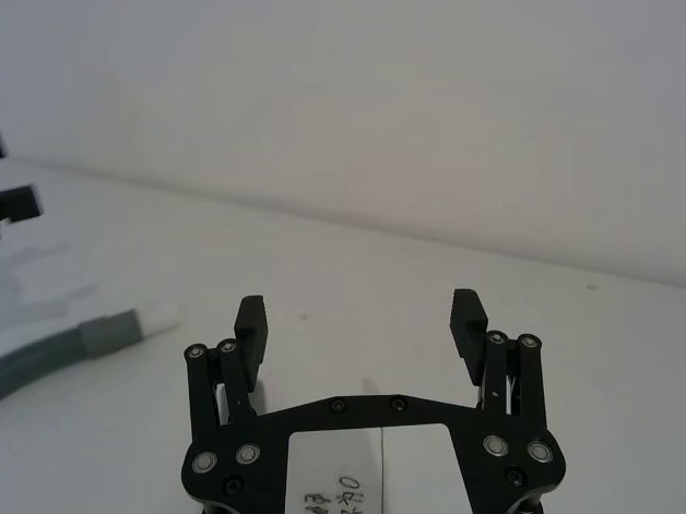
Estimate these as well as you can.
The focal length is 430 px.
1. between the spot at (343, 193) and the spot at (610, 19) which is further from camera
spot at (343, 193)
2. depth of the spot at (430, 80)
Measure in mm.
379
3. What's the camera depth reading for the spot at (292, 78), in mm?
414
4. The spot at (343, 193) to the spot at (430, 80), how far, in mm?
149
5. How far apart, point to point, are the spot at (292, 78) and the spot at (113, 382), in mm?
307
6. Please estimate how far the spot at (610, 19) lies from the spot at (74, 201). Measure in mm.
530
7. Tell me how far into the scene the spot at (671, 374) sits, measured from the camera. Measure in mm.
319
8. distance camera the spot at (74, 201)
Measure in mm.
463
